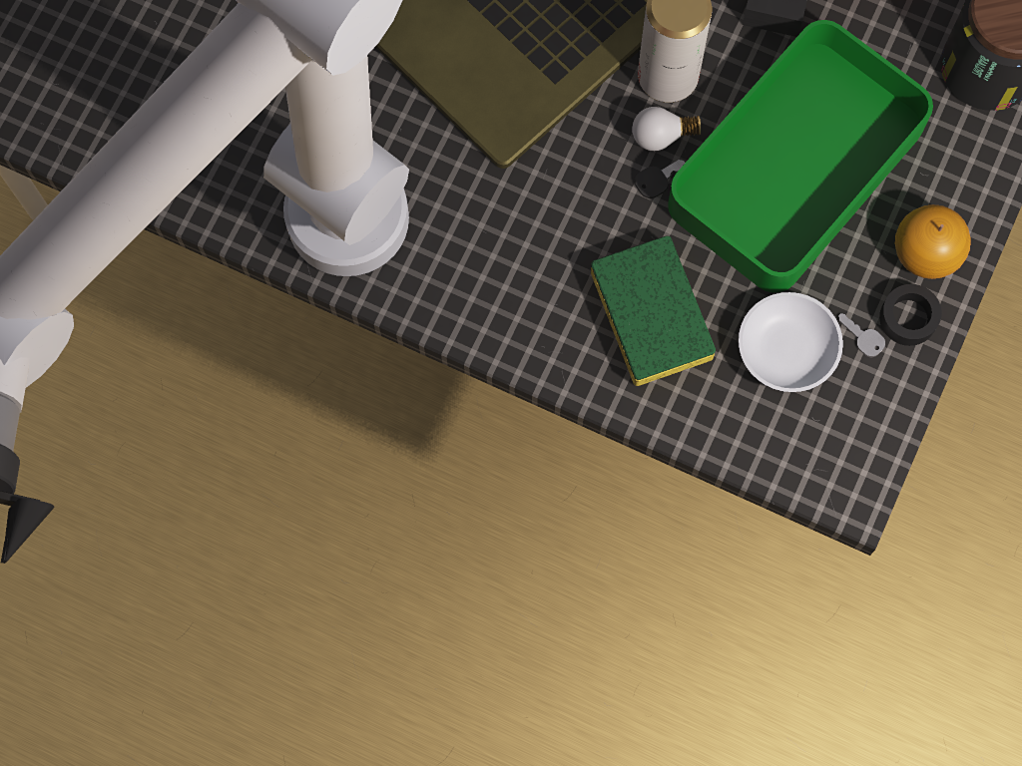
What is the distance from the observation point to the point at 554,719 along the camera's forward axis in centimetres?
237.0

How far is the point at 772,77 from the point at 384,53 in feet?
1.10

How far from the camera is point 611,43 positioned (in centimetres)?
168.2

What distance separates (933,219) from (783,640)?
3.025 ft

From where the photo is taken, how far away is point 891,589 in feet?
7.90

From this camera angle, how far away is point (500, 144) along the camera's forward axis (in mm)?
1658

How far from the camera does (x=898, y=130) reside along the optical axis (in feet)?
5.47

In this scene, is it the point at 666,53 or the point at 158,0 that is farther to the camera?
the point at 158,0

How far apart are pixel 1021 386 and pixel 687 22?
1.10 meters

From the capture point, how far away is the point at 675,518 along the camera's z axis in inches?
95.91

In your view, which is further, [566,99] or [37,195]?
[37,195]

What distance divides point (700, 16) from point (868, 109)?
0.20m

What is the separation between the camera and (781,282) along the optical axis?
5.275 ft

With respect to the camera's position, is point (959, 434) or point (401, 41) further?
point (959, 434)

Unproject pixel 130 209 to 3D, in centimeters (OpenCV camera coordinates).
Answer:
(-26.9, -12.2, 137.0)

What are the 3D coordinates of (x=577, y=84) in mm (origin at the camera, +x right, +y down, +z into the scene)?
(57, -258, 1672)

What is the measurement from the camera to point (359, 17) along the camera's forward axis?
1.25m

